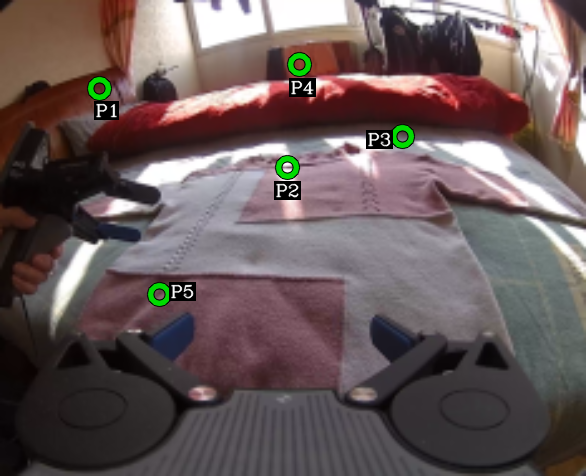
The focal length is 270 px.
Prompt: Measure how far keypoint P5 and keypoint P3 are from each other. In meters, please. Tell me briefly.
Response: 0.640 meters or so.

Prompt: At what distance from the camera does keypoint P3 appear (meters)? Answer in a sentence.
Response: It's about 0.601 meters away.

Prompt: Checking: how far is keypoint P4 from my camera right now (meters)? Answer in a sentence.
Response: It's 1.562 meters away.

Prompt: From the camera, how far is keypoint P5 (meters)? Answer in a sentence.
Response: It's 0.271 meters away.

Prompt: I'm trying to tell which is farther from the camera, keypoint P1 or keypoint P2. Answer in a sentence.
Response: Keypoint P1 is farther.

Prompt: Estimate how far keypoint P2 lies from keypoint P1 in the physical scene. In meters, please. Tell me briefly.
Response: Around 1.551 meters.

